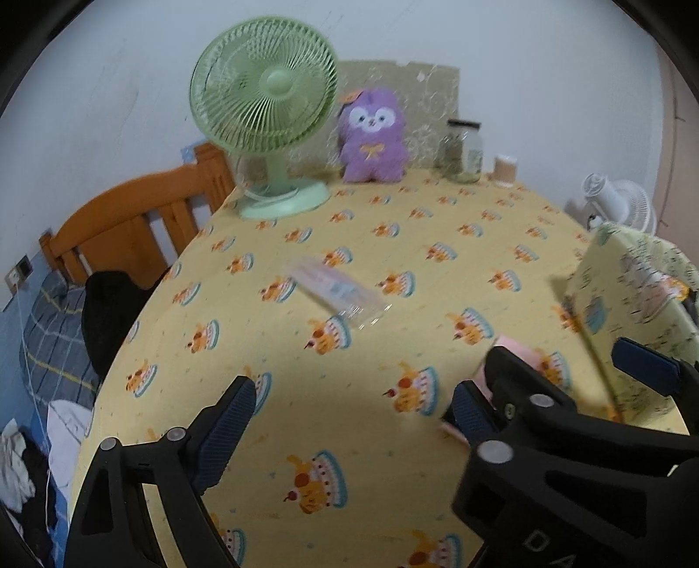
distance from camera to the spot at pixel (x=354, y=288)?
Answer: It's about 23.2 centimeters away.
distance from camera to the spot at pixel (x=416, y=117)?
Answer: It's about 50.0 centimeters away.
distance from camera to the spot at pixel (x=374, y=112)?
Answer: It's about 43.5 centimeters away.
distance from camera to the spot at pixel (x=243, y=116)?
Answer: It's about 25.3 centimeters away.
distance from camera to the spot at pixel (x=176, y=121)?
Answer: It's about 42.9 centimeters away.
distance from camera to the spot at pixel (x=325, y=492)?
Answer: It's about 12.5 centimeters away.
